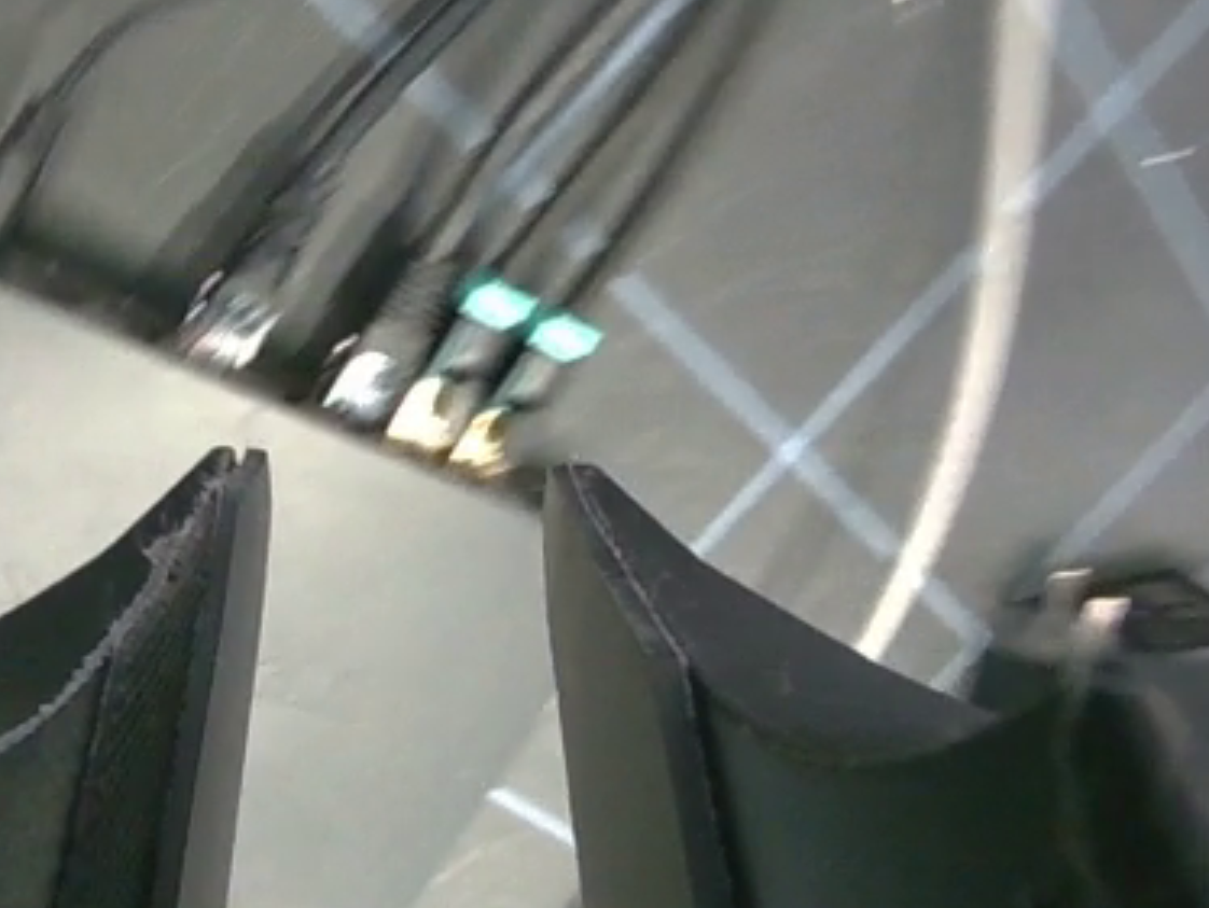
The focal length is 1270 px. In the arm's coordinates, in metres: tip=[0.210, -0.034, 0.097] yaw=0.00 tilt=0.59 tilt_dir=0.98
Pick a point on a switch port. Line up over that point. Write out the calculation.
Switch port: at (425, 431)
Where the gripper would land: (244, 278)
Error right in the picture ~ 0.031 m
Error up in the picture ~ -0.033 m
Picture right, in the arm's axes = (cos(yaw), sin(yaw)) = (cos(0.00), sin(0.00)) = (1.000, 0.000)
Picture up, in the arm's axes = (-sin(yaw), cos(yaw)) = (0.000, 1.000)
Move = error right * picture right + error up * picture up = 0.031 * (1.000, 0.000) + (-0.033) * (0.000, 1.000) = (0.031, -0.033) m
Goal = tip + move = (0.210, -0.034) + (0.031, -0.033) = (0.241, -0.067) m
Length of the move = sqrt(0.031**2 + (-0.033)**2) = 0.045 m
Lined up to begin with (within 0.02 m)? 0.045 >= 0.02, so no
